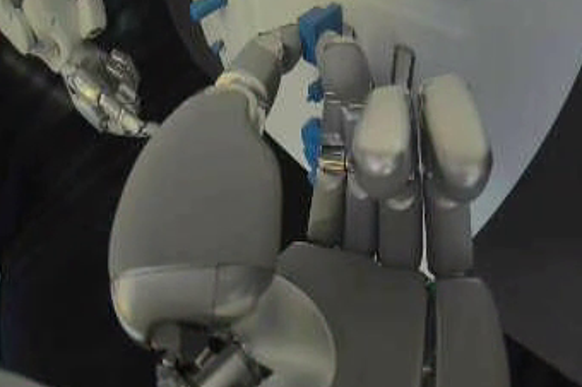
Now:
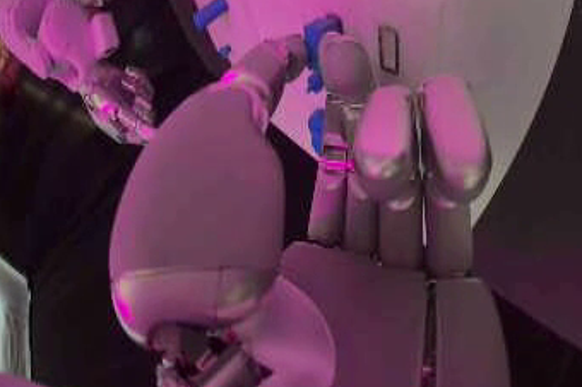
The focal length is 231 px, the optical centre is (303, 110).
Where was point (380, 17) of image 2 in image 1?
[397, 35]
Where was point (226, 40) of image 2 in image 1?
[220, 35]
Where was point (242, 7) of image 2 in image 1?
[242, 3]
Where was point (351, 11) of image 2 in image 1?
[364, 22]
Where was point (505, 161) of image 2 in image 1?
[504, 187]
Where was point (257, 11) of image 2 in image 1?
[259, 9]
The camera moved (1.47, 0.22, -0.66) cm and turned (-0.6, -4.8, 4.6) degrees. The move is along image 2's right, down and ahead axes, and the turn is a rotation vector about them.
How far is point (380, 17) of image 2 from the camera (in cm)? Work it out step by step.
Match in image 1: (397, 35)
Lens distortion: too large to triangulate
Depth by eye ≈ 11.0 cm
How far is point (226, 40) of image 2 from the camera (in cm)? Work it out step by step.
Match in image 1: (220, 35)
Lens distortion: too large to triangulate
Depth by eye ≈ 29.8 cm
